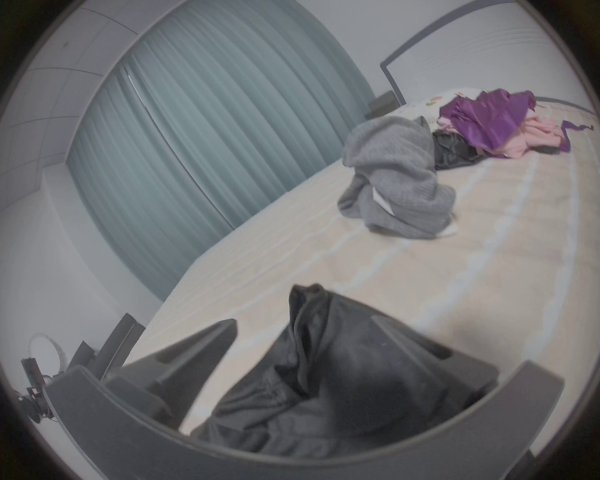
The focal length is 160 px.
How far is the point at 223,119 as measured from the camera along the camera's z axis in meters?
1.021

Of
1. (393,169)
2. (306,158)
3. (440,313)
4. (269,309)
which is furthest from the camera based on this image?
(306,158)

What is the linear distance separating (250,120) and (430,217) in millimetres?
1395

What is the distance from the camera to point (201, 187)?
1230 millimetres

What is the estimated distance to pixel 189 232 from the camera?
4.568 feet

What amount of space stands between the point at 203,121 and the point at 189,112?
17.3 centimetres

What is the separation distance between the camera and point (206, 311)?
0.308m

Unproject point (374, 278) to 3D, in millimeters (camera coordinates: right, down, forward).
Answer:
(73, 38, 147)

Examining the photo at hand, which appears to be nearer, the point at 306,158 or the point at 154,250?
the point at 306,158

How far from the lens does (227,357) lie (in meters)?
0.167

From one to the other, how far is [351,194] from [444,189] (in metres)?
0.169

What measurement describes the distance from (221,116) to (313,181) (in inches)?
39.39

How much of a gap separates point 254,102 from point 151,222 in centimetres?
150.7

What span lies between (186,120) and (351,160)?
1529 millimetres

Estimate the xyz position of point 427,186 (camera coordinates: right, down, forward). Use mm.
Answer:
(122, -51, 125)

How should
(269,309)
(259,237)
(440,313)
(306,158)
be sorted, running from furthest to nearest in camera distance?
(306,158) → (259,237) → (269,309) → (440,313)

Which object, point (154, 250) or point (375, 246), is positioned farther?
point (154, 250)

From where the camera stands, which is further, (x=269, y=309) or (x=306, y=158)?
(x=306, y=158)

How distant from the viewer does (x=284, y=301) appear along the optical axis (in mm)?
200

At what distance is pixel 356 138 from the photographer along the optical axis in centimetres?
21.5

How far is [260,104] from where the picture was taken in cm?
100.4

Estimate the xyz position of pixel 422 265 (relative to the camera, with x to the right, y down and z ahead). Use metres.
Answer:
(0.111, 0.023, 0.124)

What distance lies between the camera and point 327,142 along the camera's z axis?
1.179 meters
